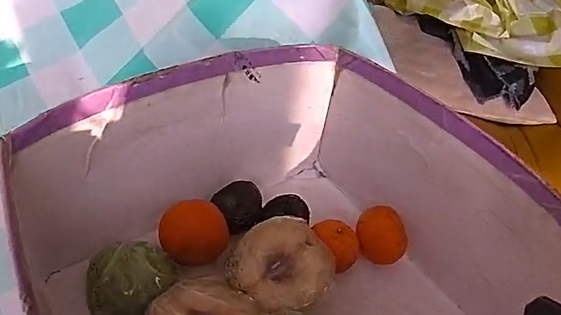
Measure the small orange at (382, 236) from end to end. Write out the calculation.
Physical size ≈ 4.1 cm
Edge pixels: (374, 206), (389, 263)
Size in the image = √((389 - 374)² + (263 - 206)²) = 59 px
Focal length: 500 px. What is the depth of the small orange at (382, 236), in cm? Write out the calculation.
Depth = focal length · physical size / size in the image = 500 · 4.1 / 59 = 34.7 cm
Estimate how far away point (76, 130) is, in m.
0.260
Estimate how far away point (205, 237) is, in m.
0.304
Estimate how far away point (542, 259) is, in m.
0.255
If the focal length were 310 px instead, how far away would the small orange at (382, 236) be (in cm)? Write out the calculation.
Depth = focal length · physical size / size in the image = 310 · 4.1 / 59 = 21.5 cm
